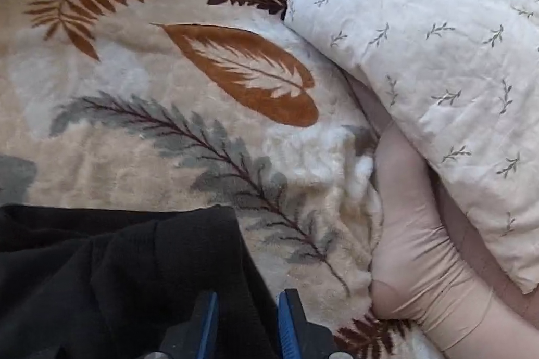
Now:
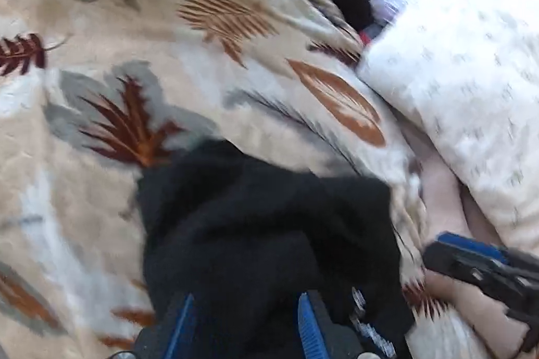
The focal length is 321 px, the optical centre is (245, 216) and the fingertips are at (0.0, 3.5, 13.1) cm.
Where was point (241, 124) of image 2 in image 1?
[69, 156]
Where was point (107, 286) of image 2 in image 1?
out of view
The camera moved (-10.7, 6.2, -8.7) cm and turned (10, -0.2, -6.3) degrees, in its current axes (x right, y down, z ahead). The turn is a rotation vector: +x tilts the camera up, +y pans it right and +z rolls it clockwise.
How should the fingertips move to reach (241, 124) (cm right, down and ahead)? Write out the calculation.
Match in image 1: (69, 156)
Lens distortion: too large to triangulate
Depth: about 27.7 cm
Right of the camera: about -0.4 cm
Down from the camera: about -8.2 cm
Offset = (right, down, depth) - fingertips = (-0.4, -8.2, 27.7) - (0.0, 3.5, 13.1) = (-0.4, -11.7, 14.6) cm
Between the fingers? no
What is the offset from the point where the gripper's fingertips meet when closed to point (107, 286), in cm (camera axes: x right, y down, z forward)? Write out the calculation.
Match in image 1: out of view, so can't triangulate
Depth: about 17.1 cm
Right of the camera: about -8.1 cm
Down from the camera: about 4.1 cm
Offset = (right, down, depth) - fingertips = (-8.1, 4.1, 17.1) - (0.0, 3.5, 13.1) = (-8.1, 0.6, 4.0) cm
Between the fingers? no
